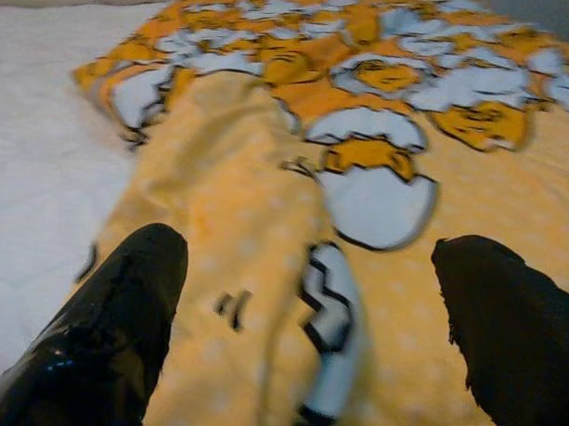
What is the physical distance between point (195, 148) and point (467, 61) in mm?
534

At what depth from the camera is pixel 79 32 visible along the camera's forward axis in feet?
2.857

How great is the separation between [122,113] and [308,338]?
0.353 metres

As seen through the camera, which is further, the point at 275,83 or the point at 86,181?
the point at 275,83

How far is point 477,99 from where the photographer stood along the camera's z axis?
508 millimetres

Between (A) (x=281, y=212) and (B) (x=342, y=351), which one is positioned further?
(A) (x=281, y=212)

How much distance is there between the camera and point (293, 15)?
911mm

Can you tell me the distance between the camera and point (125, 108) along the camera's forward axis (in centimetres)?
43.0

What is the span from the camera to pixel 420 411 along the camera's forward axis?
0.234 meters

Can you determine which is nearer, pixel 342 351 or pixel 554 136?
pixel 342 351

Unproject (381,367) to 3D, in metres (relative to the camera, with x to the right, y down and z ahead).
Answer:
(0.061, 0.098, 0.240)

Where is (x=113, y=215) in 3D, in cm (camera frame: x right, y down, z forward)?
(-13.6, 0.2, 29.7)

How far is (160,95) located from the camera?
0.423 m

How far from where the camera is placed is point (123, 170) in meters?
0.424

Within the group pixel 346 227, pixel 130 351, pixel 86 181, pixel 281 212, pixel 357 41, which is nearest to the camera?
pixel 130 351

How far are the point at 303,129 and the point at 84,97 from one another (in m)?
0.370

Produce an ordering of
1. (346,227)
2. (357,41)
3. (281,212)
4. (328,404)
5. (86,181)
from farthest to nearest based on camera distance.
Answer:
1. (357,41)
2. (86,181)
3. (346,227)
4. (281,212)
5. (328,404)

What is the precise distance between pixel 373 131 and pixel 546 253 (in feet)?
0.715

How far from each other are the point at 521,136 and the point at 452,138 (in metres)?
0.080

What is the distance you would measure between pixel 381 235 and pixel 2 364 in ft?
1.007

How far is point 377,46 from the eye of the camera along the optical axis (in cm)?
71.7

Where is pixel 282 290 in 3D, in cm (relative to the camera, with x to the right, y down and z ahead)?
(-0.1, 4.4, 21.4)

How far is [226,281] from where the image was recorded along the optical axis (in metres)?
0.218
